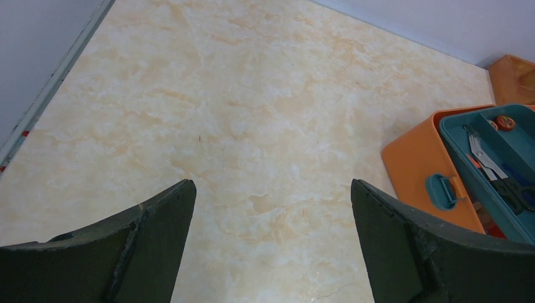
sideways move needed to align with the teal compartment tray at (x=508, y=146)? Right by 30.9 centimetres
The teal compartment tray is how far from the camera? About 35.2 centimetres
